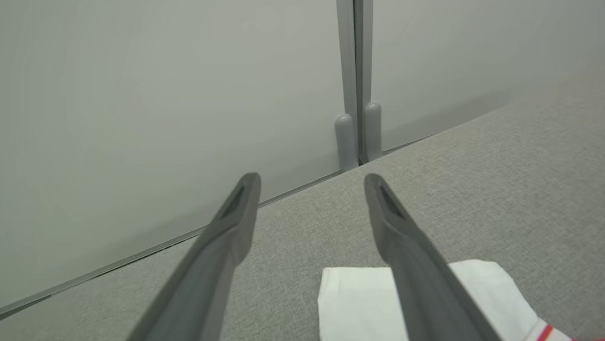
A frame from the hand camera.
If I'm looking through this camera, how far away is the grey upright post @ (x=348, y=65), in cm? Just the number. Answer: 45.9
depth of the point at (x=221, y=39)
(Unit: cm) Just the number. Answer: 37.8
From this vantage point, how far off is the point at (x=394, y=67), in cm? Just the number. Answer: 49.6
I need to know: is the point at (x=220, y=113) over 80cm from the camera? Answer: No
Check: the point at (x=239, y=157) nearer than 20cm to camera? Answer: No
